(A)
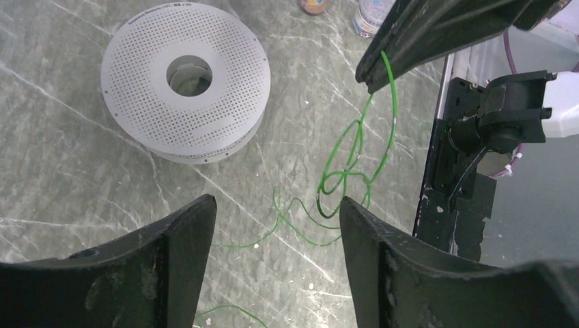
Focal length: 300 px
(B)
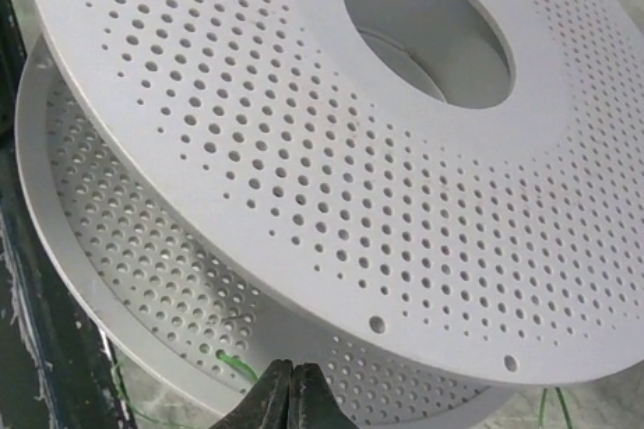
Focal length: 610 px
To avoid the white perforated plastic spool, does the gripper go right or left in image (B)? right
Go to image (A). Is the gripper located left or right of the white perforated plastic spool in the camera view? right
